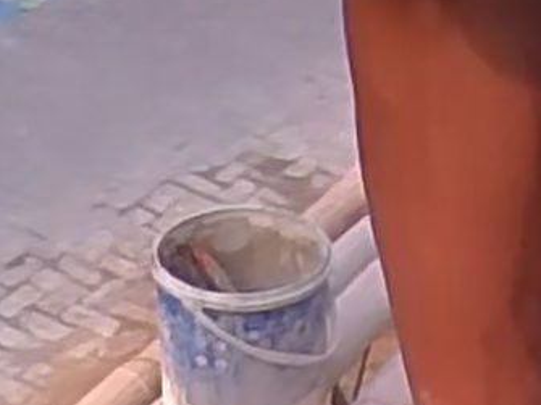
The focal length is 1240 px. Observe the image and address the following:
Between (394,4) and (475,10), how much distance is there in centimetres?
2.6

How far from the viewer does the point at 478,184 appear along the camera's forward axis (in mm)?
394

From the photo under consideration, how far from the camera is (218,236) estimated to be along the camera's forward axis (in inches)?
49.85

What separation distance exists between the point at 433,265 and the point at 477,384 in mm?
45

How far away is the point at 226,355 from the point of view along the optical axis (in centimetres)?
116.7

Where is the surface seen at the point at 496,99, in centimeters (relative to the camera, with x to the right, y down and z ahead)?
(6.9, -3.2, 38.0)

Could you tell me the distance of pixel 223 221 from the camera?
1268mm

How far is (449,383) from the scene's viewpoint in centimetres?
42.9

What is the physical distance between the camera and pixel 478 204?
397mm

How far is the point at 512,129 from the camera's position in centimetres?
38.5

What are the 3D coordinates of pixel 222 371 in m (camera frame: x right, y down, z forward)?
(-0.046, 0.161, 1.170)

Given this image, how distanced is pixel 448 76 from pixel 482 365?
0.10 m

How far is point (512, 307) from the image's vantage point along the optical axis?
0.41 metres

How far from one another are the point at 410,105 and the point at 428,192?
0.098 ft

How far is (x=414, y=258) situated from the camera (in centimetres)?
42.2

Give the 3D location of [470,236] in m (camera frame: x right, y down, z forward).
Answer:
(0.065, 0.011, 0.402)

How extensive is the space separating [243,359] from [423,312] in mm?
753

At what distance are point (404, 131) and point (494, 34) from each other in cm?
4.6
